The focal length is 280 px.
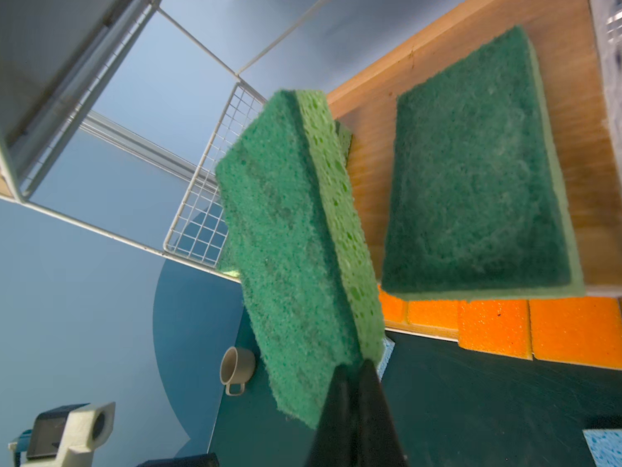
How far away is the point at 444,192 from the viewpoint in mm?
124

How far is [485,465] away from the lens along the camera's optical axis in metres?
0.28

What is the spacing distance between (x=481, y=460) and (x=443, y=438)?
0.141 feet

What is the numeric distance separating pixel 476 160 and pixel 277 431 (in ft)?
1.83

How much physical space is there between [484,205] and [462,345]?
0.869 feet

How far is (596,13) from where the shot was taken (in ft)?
0.36

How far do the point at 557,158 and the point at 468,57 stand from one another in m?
0.07

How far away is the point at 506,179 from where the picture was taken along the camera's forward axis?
102mm

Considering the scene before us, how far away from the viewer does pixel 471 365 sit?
31.8 cm

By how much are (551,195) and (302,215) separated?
88 millimetres

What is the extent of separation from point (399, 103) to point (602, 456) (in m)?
0.32

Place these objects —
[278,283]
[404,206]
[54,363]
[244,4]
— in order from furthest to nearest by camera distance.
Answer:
[54,363] → [244,4] → [404,206] → [278,283]

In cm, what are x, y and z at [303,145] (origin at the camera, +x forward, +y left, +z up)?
(9.3, 0.2, 2.7)

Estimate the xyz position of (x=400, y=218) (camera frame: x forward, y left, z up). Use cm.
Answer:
(14.1, -4.8, 0.8)

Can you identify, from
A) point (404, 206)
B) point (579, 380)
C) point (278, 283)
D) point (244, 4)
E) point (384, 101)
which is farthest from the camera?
point (244, 4)

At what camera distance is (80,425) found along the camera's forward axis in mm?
273

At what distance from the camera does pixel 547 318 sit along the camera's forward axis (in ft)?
0.82

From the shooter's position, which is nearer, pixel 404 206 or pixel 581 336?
pixel 404 206

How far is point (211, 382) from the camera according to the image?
76.5cm

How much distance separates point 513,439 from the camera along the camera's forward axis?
10.52 inches

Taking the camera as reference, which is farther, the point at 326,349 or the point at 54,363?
the point at 54,363

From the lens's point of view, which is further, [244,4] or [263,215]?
[244,4]

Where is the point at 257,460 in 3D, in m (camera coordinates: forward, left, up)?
(0.535, 0.093, -0.385)
